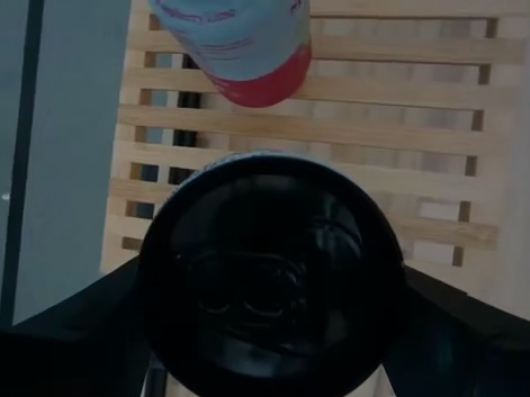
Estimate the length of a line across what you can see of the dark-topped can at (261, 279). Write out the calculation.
Physical size ~ 6.1 cm
Edges: (140, 279), (404, 279)
Size in pixels = 404 - 140 = 264 px
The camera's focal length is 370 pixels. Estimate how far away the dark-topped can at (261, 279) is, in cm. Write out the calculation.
Distance = focal length * physical size / size in pixels = 370 * 6.1 / 264 = 8.5 cm
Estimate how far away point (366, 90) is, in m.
0.224
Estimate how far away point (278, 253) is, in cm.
8.0
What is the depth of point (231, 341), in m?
0.082
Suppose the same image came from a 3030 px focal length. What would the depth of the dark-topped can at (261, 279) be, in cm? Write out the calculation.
Distance = focal length * physical size / size in pixels = 3030 * 6.1 / 264 = 70.0 cm
